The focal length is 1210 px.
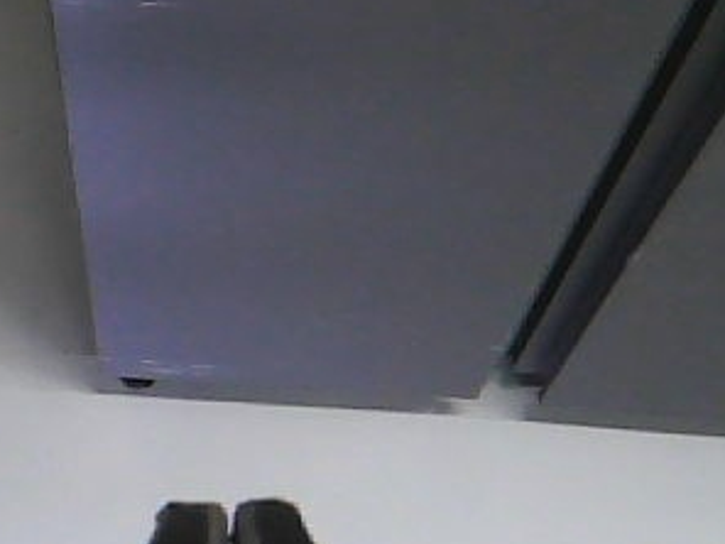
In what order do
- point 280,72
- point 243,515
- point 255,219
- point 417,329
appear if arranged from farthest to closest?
1. point 417,329
2. point 255,219
3. point 280,72
4. point 243,515

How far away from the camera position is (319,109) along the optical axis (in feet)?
2.61

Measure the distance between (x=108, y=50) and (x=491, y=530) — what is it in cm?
62.8

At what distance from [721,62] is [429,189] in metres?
0.21

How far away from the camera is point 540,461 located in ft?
3.94

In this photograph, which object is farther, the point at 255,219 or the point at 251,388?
the point at 251,388

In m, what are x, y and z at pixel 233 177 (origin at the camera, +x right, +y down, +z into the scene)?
(-0.090, -0.067, 0.863)

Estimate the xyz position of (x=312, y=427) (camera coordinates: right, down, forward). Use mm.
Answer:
(-48, 153, 1193)

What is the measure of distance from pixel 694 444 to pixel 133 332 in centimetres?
55.9

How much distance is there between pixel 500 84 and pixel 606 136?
0.300 feet

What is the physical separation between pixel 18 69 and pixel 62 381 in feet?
1.30

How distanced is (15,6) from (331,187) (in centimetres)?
70.5

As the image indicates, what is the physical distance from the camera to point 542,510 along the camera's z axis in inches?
46.30

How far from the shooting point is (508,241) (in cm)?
93.8

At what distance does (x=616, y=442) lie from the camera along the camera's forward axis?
1226mm

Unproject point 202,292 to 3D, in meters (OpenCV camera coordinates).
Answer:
(-0.133, 0.018, 1.012)

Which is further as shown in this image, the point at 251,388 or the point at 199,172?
the point at 251,388

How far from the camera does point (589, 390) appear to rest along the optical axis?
1.17 metres

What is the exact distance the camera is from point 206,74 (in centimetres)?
76.7

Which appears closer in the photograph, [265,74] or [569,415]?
[265,74]

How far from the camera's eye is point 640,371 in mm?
1130

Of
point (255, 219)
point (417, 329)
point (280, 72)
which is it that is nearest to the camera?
point (280, 72)

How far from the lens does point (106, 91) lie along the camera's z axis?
2.558 feet
